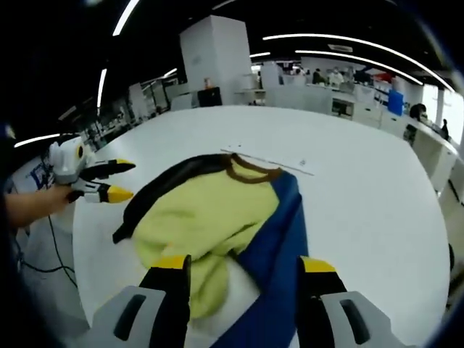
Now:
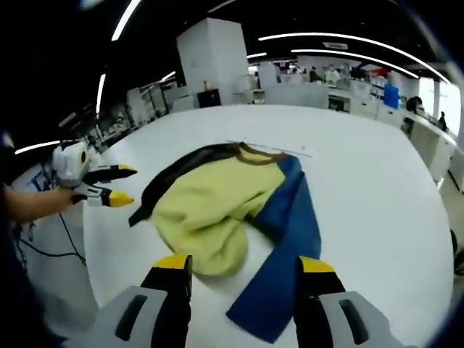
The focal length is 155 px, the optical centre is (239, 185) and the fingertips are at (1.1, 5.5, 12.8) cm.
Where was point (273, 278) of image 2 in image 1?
[256, 326]
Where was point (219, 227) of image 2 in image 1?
[198, 264]
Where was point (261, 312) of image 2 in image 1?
out of view
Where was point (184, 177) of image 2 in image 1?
[166, 196]
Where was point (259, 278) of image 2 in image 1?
[242, 323]
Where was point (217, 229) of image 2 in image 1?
[197, 267]
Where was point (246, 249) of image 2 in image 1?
[227, 289]
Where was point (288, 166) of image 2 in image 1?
[283, 187]
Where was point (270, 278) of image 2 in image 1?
[253, 326]
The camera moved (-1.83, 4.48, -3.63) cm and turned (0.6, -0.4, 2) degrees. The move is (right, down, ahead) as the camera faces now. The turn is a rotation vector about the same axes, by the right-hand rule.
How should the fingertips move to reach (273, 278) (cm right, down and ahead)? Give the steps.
In image 1: (256, 326)
Lens distortion: too large to triangulate
Depth by eye ≈ 14.1 cm
Right of the camera ≈ 3.7 cm
Down from the camera ≈ 9.8 cm
Offset = (right, down, depth) − fingertips = (3.7, 9.8, 14.1) − (1.1, 5.5, 12.8) = (2.6, 4.3, 1.3) cm
Between the fingers? no
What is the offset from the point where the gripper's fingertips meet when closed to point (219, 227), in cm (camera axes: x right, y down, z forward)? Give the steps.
In image 1: (198, 264)
Lens distortion: too large to triangulate
Depth by eye ≈ 21.0 cm
Right of the camera = (x − centre x) × depth ÷ focal length = (219 − 239) × 21.0 ÷ 155 = -2.7 cm
Down from the camera = (y − centre y) × depth ÷ focal length = (227 − 185) × 21.0 ÷ 155 = 5.7 cm
Offset = (right, down, depth) − fingertips = (-2.7, 5.7, 21.0) − (1.1, 5.5, 12.8) = (-3.8, 0.2, 8.2) cm
Between the fingers? no
